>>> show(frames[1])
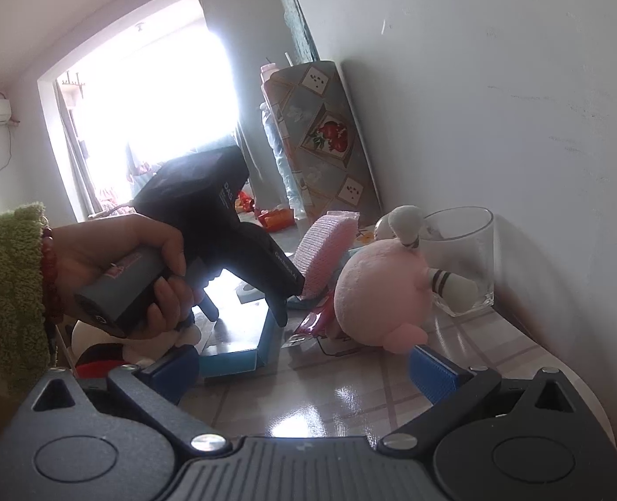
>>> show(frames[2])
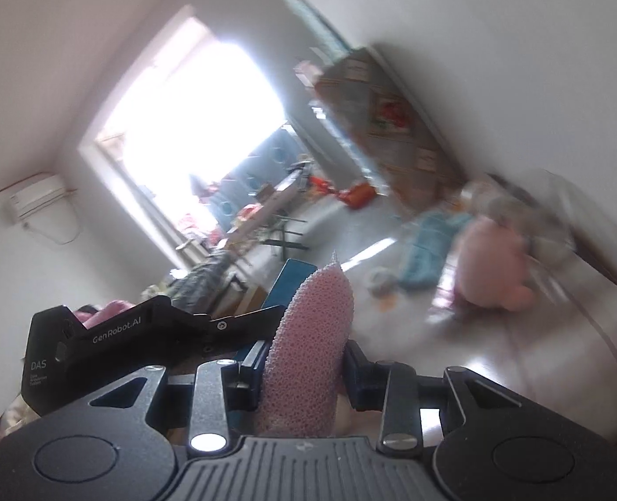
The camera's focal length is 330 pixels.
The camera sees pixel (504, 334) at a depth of 251 mm.
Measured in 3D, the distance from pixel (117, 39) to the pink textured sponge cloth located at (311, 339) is 3364 mm.
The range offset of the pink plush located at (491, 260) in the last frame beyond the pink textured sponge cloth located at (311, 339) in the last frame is 149 mm.
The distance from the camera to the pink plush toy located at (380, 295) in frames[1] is 221 mm.
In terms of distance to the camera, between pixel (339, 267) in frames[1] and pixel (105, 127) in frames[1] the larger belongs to pixel (105, 127) in frames[1].
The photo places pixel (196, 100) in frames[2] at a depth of 3425 mm.
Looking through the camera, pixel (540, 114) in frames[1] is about 143 mm away.
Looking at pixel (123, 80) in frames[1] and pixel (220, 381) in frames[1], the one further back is pixel (123, 80) in frames[1].
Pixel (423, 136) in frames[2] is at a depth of 746 mm.
